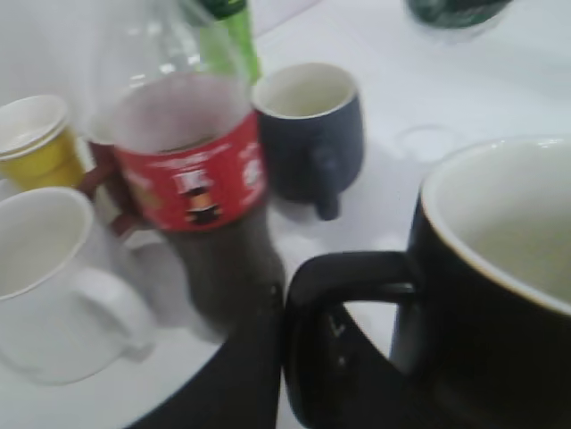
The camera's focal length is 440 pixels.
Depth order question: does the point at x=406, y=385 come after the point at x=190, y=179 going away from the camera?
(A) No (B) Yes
(A)
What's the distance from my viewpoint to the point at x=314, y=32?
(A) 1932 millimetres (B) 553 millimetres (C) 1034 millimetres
(B)
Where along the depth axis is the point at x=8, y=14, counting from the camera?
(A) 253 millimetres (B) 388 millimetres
(B)
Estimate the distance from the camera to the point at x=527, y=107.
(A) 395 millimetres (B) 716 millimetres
(A)
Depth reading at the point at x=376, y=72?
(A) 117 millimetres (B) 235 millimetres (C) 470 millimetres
(C)
